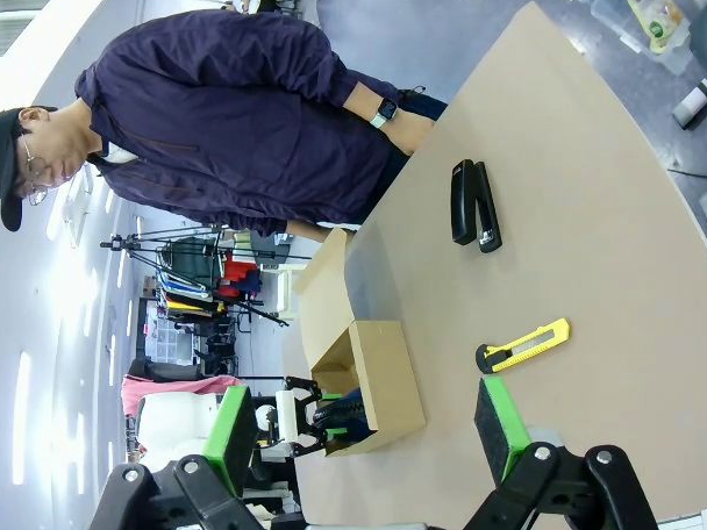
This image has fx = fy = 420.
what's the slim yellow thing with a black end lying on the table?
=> it's a utility knife.
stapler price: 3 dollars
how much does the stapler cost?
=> 3 dollars
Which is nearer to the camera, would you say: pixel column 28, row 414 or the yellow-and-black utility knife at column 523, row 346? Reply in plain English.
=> Comparing pixel column 28, row 414 and the yellow-and-black utility knife at column 523, row 346, the smaller distance from the camera belongs to the yellow-and-black utility knife at column 523, row 346.
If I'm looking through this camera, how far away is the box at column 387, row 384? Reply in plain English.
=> Along the camera's viewing axis, the box at column 387, row 384 is 622 mm out.
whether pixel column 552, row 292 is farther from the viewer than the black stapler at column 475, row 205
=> Nope.
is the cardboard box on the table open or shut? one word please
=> open
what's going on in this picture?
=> a sideways view from a gripper shows a person in a cap and dark jacket standing by a table that has a few office items and a cardboard box on it.
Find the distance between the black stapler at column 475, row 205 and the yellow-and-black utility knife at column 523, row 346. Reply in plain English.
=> In the real scene, the black stapler at column 475, row 205 and the yellow-and-black utility knife at column 523, row 346 are separated by 183 mm, point to point.
